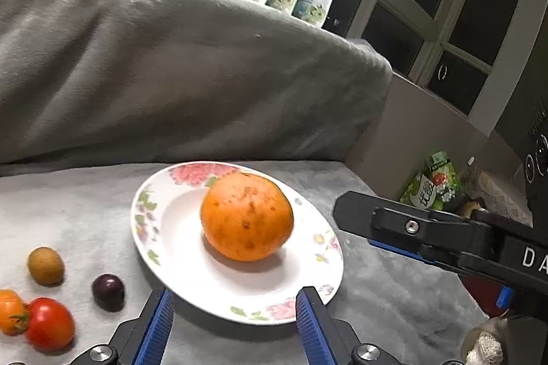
> Does the large bumpy orange near (247, 215) measure wider than 50 mm across? Return a boolean.
true
> What's farther from the viewpoint: the cherry tomato near (50, 330) or the large bumpy orange near (247, 215)?
the large bumpy orange
> What's the distance between the grey blanket near (33, 66) and the cherry tomato near (50, 330)?
roughly 201 mm
> Tell me the distance between the camera and the small orange near (11, 316).
roughly 137 mm
